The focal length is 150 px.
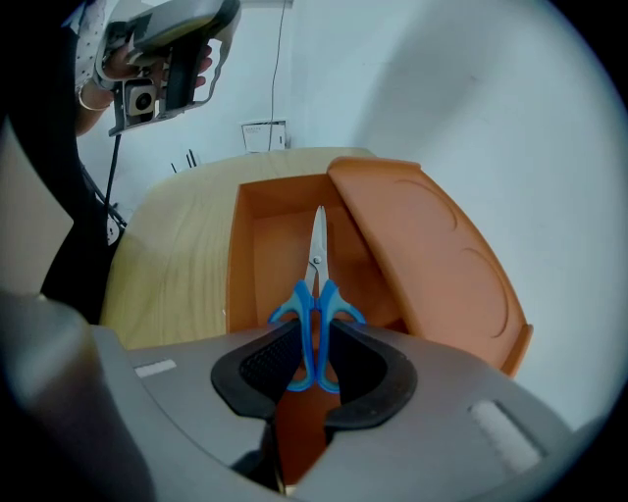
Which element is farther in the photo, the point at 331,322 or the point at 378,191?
the point at 378,191

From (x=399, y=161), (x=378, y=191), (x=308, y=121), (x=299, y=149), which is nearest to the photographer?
(x=378, y=191)

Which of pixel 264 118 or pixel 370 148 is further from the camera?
pixel 264 118

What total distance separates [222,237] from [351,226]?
172mm

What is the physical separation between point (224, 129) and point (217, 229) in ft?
3.356

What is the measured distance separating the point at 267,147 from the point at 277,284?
1.019 meters

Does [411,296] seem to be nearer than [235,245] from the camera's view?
Yes

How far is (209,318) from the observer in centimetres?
12.1

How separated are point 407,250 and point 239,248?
0.134m

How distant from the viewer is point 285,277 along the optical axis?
0.152 meters

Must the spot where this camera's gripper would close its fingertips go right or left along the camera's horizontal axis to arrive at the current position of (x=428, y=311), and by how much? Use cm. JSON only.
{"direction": "right", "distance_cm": 7.8}

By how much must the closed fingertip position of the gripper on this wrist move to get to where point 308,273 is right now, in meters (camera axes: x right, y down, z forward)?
(0.001, -0.032, 0.012)

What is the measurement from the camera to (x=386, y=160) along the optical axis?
0.158 meters

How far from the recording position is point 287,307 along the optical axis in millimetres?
108

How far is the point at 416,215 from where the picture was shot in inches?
4.88

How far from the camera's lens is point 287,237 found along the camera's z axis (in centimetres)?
17.9

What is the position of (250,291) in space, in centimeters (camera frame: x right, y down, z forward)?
(-6.0, 4.1, 12.7)

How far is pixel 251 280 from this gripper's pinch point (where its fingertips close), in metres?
0.066

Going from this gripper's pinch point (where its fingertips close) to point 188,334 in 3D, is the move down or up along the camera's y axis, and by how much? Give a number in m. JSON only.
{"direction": "down", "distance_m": 0.034}

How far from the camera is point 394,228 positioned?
112 mm

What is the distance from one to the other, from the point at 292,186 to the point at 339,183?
0.056 metres

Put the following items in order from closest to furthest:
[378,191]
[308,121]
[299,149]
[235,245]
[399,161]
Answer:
[235,245] < [378,191] < [399,161] < [299,149] < [308,121]

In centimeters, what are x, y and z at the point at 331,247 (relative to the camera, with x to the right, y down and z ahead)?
(1.9, 0.0, 17.9)

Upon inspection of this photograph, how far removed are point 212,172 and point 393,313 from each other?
0.401 meters

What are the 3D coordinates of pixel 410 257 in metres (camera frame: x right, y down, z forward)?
(0.070, 0.007, 0.098)

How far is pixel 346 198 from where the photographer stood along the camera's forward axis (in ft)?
0.416

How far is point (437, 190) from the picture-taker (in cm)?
15.1
